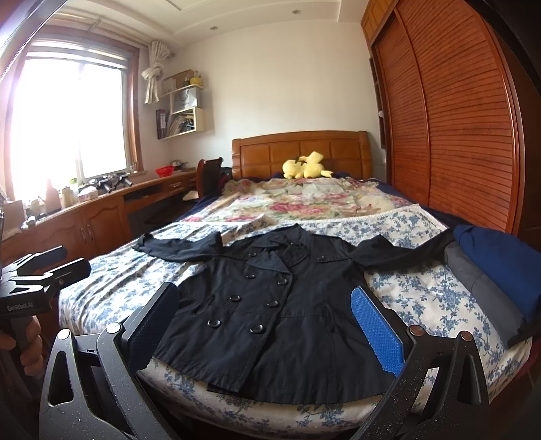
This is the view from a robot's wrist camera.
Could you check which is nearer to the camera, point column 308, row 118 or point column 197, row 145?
point column 308, row 118
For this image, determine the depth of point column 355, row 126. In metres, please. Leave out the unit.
1.89
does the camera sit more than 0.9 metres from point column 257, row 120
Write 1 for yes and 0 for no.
1
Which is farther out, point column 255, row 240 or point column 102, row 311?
point column 255, row 240
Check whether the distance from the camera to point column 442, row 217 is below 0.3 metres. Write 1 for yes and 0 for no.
0
